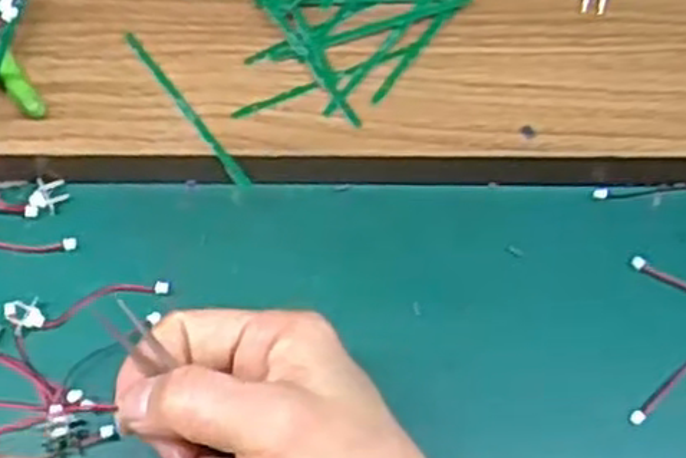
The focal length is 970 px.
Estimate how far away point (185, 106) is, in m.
0.388
